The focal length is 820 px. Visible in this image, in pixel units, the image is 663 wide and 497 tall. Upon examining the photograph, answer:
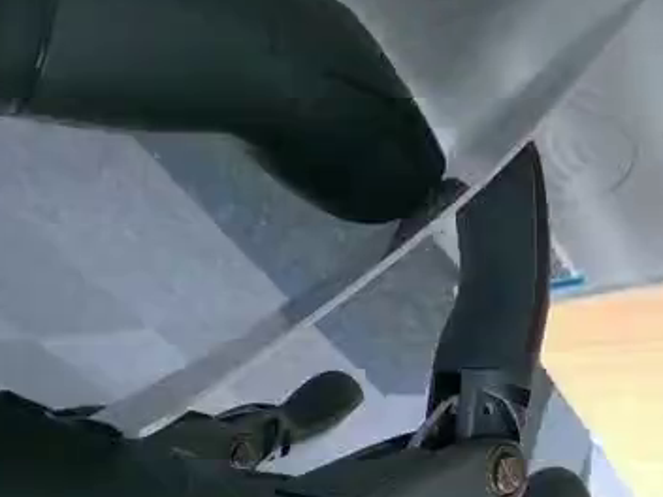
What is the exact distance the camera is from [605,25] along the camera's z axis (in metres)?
0.13

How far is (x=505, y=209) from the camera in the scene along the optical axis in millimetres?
135

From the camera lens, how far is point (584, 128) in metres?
0.15

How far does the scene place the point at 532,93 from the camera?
0.14 metres

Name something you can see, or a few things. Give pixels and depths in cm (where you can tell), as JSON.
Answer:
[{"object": "white sensor box", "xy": [549, 36], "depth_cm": 13.9}, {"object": "thin glossy card", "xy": [513, 121]}]
